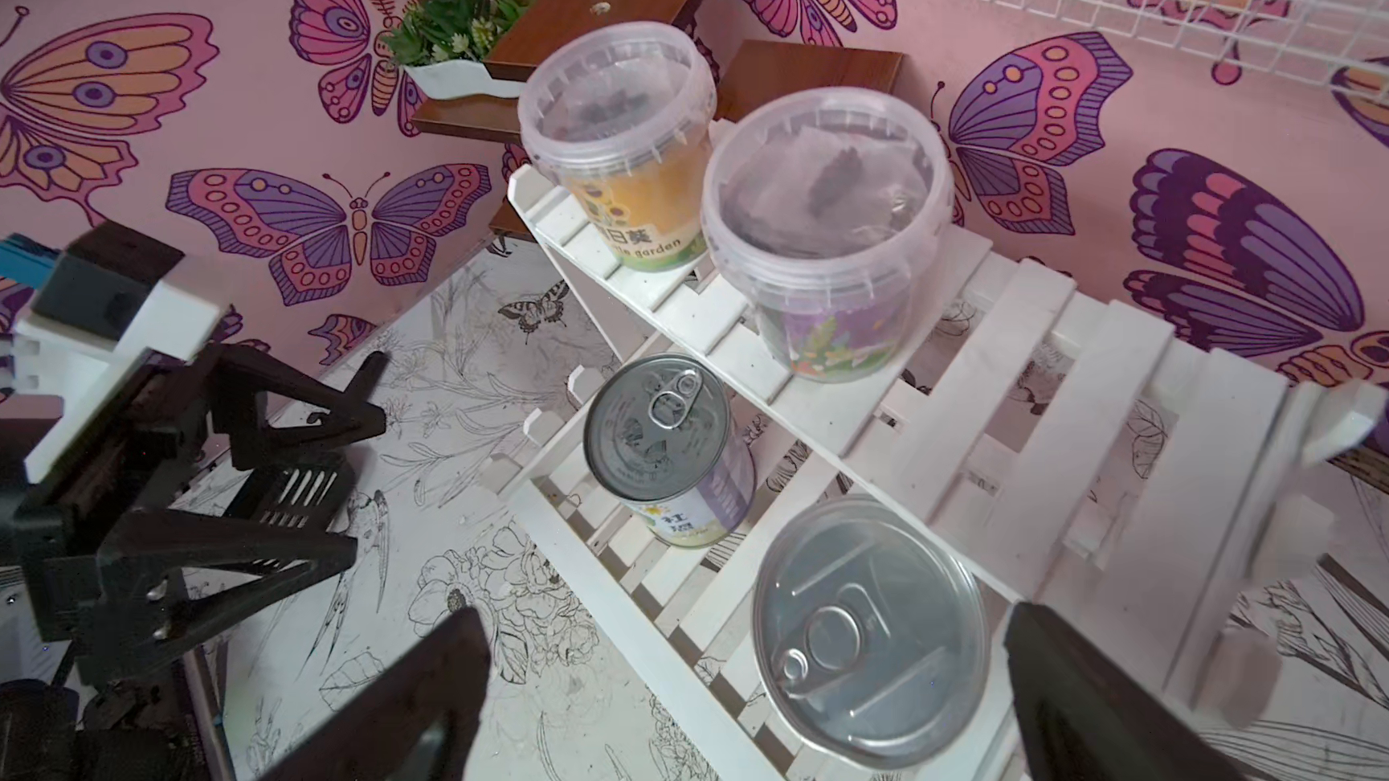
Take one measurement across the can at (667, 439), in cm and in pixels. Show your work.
True size ≈ 10.1 cm
Opposite edges: (606, 383), (746, 511)
Size in the image = √((746 - 606)² + (511 - 383)²) = 190 px
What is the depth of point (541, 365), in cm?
56.9
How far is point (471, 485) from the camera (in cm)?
51.3
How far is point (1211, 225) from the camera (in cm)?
39.1
